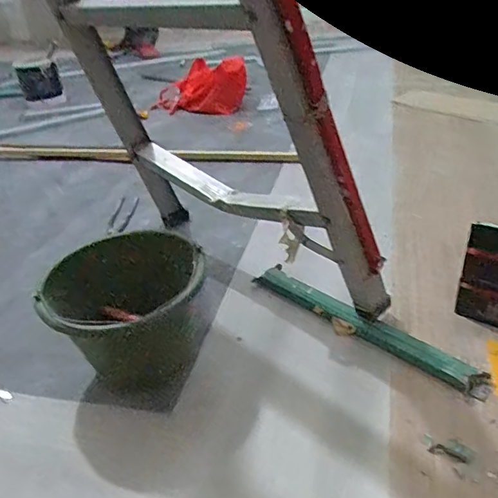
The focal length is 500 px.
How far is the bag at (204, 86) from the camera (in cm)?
188.3
